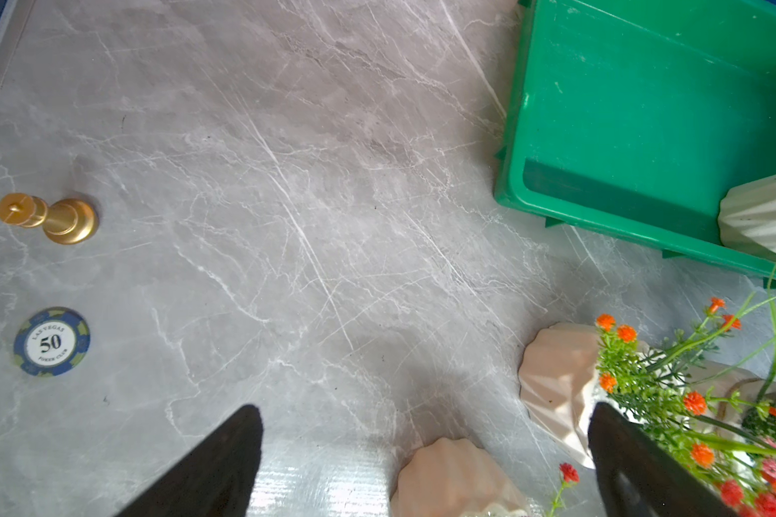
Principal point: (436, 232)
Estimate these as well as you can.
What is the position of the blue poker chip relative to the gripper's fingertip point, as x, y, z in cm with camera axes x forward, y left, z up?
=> [12.5, 24.7, -2.0]
